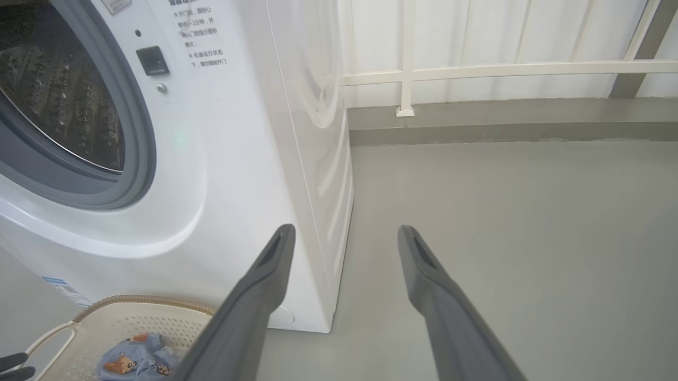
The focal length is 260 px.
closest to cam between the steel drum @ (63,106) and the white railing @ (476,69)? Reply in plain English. When the steel drum @ (63,106) and the white railing @ (476,69) are compared by distance to the camera, the closer is the steel drum.
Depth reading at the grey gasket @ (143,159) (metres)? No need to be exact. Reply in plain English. The grey gasket @ (143,159) sits 0.28 meters from the camera.
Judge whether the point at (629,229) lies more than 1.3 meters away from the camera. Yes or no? no
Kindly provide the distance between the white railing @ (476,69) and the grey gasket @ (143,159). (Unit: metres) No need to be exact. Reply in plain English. The vector from the white railing @ (476,69) to the grey gasket @ (143,159) has a length of 1.06 meters.
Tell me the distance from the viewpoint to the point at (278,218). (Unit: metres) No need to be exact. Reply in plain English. Looking through the camera, the point at (278,218) is about 0.28 meters away.
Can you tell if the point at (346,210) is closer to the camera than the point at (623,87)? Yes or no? yes
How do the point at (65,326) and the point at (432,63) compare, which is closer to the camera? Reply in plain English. Between the point at (65,326) and the point at (432,63), the one more in the foreground is the point at (65,326).
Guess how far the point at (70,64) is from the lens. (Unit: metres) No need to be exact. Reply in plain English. The point at (70,64) appears at a camera distance of 0.51 meters.
